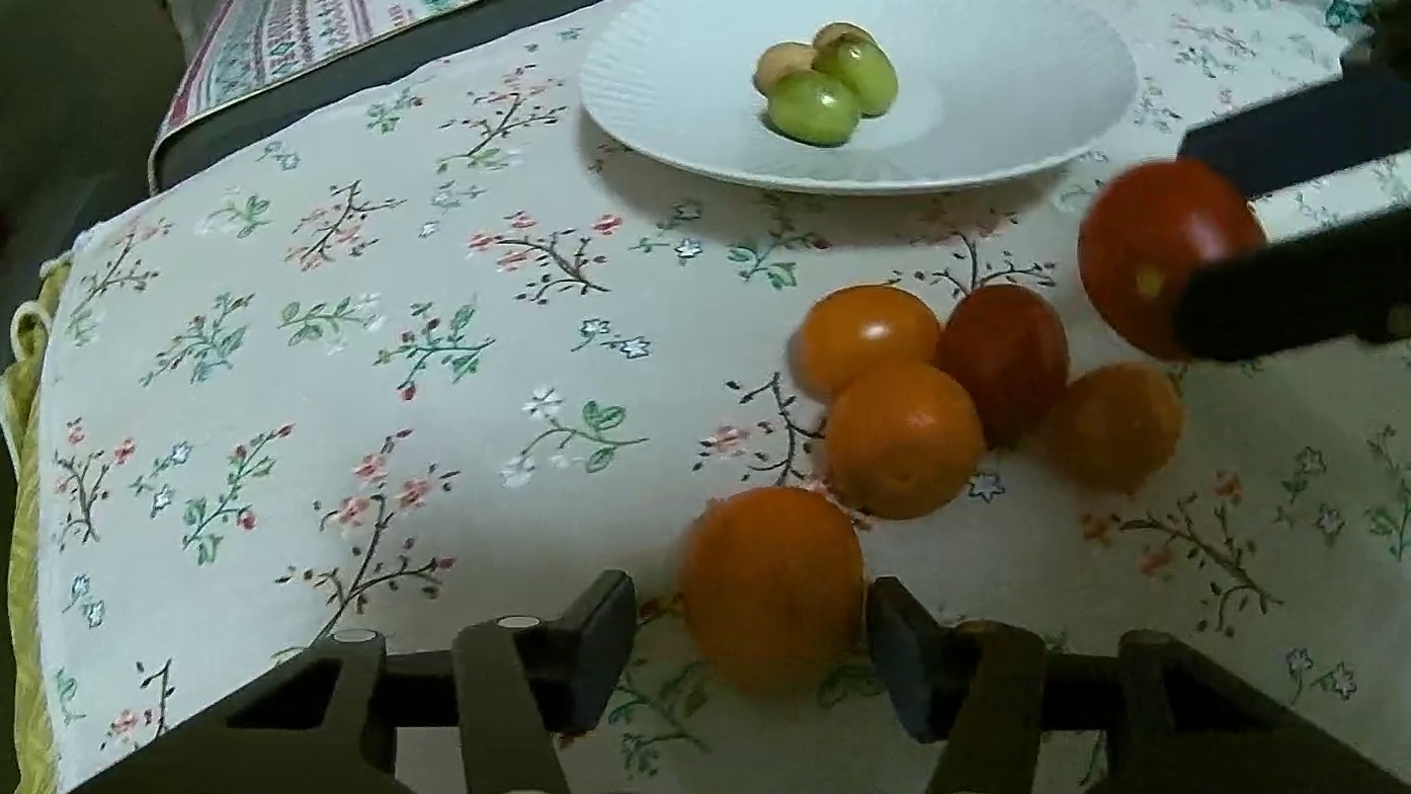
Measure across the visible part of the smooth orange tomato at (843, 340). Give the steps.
True span ≈ 3.7 cm
Opposite edges: (795, 359), (928, 308)
Span in the image = √((928 − 795)² + (359 − 308)²) = 142 px
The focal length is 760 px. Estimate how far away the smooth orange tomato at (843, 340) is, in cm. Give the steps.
Depth = focal length × true span / span in the image = 760 × 3.7 / 142 = 19.8 cm
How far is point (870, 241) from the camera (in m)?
0.240
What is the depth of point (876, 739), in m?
0.149
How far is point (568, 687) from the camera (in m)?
0.101
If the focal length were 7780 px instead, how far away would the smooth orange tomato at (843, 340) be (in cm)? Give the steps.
Depth = focal length × true span / span in the image = 7780 × 3.7 / 142 = 202.7 cm
